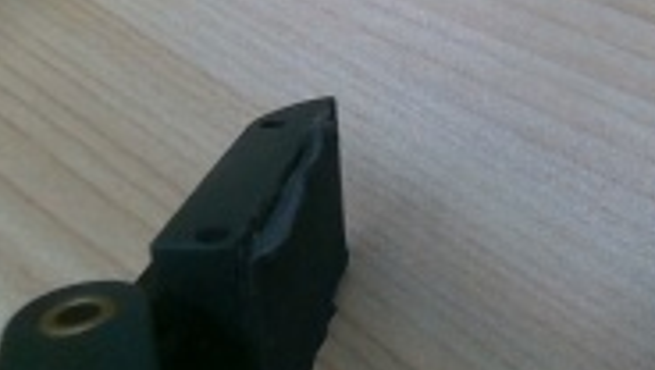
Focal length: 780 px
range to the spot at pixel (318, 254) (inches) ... 3.2
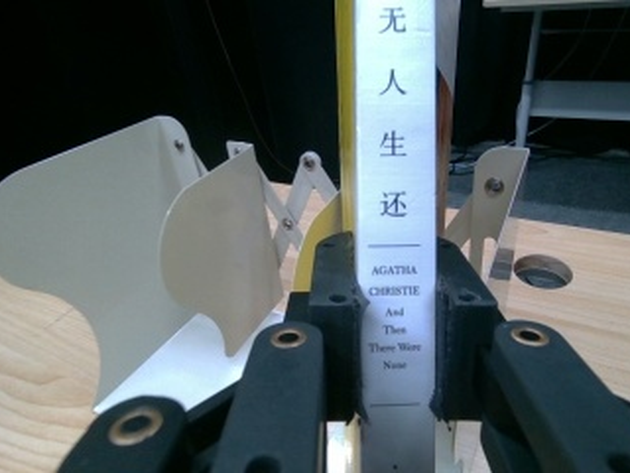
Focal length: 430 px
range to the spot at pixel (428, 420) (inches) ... 3.2
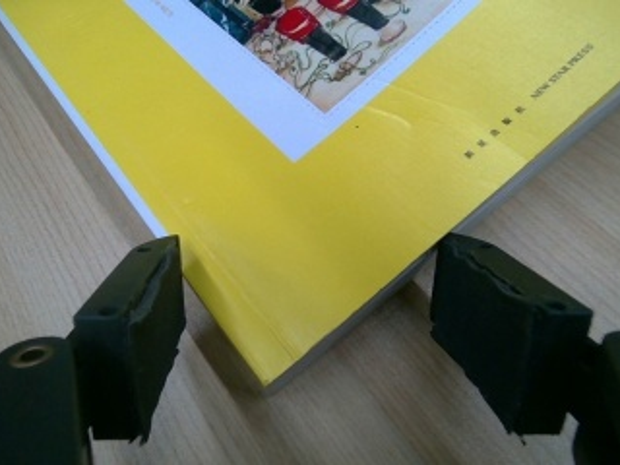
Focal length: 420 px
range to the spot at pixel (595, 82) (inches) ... 4.1
